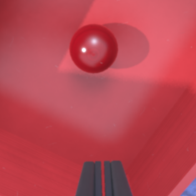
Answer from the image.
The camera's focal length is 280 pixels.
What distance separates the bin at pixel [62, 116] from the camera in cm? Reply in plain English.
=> The z-distance from the camera to the bin at pixel [62, 116] is 27.1 centimeters.
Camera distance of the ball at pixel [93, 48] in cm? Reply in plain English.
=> The distance from the camera to the ball at pixel [93, 48] comes out to 20.6 centimeters.
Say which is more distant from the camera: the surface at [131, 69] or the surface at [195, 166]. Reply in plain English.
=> Out of the surface at [131, 69] and the surface at [195, 166], the one further from the camera is the surface at [131, 69].
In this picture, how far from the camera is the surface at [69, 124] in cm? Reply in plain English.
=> The surface at [69, 124] lies at roughly 27.5 centimeters from the camera.
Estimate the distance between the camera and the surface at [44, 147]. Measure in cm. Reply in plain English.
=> Relative to the camera, the surface at [44, 147] sits at a depth of 28.5 centimeters.
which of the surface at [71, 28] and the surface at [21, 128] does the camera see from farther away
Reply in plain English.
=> Of the pair the surface at [71, 28] and the surface at [21, 128], the one farther out is the surface at [21, 128].
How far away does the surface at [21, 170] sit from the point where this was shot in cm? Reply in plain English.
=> The picture puts the surface at [21, 170] at a depth of 24.1 centimeters.
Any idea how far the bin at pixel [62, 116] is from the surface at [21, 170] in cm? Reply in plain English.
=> The vector from the bin at pixel [62, 116] to the surface at [21, 170] has a length of 6.3 centimeters.
